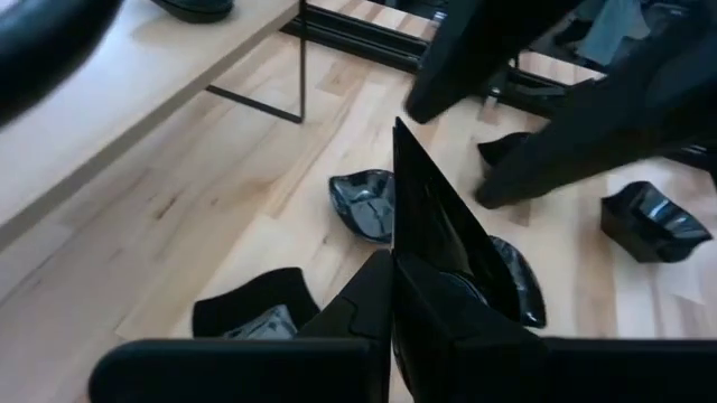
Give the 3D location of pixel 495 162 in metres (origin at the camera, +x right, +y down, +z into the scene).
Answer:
(0.150, -0.047, 0.404)

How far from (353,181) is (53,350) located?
0.899 ft

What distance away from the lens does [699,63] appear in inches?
2.37

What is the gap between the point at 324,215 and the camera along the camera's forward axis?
0.371 meters

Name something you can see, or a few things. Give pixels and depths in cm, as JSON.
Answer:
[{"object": "held plate", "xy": [439, 231], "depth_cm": 11.5}]

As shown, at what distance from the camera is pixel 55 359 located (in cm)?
25.9

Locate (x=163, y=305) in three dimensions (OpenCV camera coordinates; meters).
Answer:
(-0.161, 0.081, 0.294)

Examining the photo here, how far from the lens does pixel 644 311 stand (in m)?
0.345

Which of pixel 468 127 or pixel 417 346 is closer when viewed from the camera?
pixel 417 346

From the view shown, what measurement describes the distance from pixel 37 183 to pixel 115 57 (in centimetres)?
11.5

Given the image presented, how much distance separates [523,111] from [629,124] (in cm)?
50.6

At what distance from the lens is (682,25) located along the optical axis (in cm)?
6.2

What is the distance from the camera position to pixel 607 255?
0.381 metres

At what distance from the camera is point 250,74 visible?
0.503 meters

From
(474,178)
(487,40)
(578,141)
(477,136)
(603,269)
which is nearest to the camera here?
(578,141)

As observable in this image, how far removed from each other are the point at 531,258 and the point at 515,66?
13.26 inches

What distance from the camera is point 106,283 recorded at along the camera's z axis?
0.978ft

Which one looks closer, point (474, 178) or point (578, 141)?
point (578, 141)
